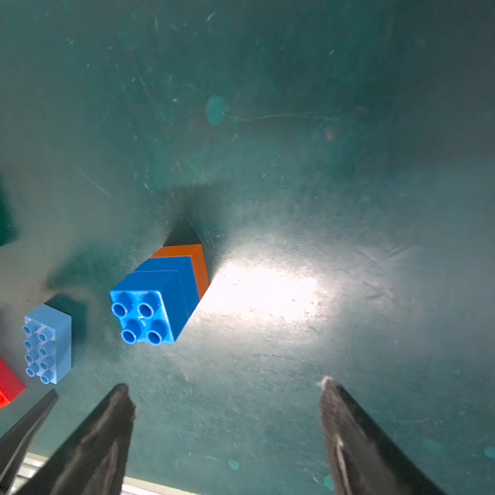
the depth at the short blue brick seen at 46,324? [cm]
24.6 cm
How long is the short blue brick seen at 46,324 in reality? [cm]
6.9 cm
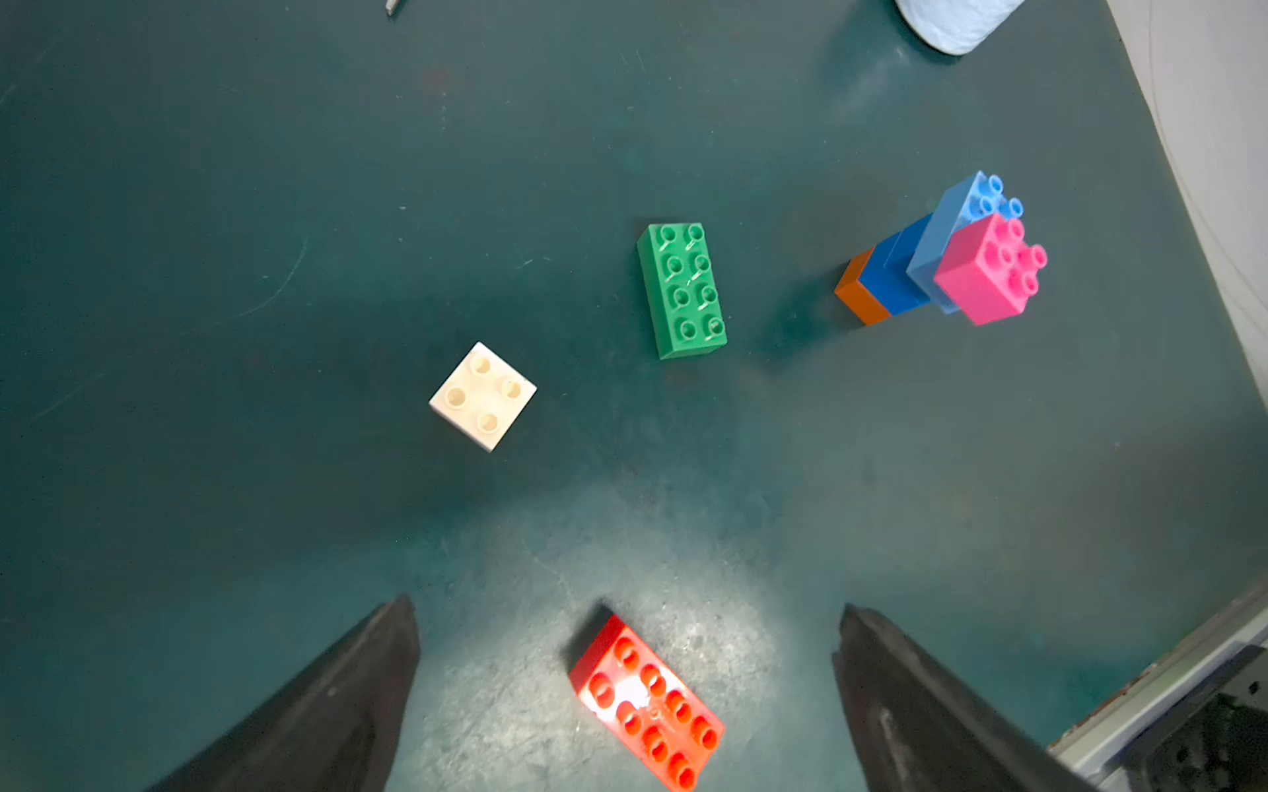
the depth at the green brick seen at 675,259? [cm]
22.4 cm
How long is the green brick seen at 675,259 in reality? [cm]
6.4 cm
